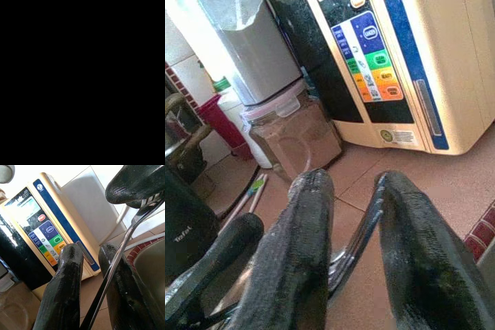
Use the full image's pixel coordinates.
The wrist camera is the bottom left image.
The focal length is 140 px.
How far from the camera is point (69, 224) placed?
1.064 ft

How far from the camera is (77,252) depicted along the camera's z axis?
9.3cm

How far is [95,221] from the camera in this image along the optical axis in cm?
47.9

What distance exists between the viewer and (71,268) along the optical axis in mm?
72

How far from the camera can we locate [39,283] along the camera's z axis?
383 mm

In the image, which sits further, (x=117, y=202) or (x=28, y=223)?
(x=28, y=223)

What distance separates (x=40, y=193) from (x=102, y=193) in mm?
218

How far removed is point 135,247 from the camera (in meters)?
0.413

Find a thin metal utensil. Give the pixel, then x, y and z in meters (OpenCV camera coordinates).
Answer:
[114, 264], at (0.016, 0.009, 0.073)

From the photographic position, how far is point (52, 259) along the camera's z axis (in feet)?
1.162

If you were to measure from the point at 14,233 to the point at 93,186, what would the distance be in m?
0.283

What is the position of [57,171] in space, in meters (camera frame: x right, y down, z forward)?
(-0.082, -0.249, 0.454)

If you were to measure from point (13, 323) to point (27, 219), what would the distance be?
0.779ft

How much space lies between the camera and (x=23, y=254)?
0.363m

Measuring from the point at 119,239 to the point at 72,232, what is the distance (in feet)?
0.710

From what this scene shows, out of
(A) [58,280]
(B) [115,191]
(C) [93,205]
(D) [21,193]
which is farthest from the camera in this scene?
(C) [93,205]

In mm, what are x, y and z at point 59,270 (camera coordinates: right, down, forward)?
(-12, 12, 72)

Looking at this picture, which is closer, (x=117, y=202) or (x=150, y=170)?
(x=150, y=170)
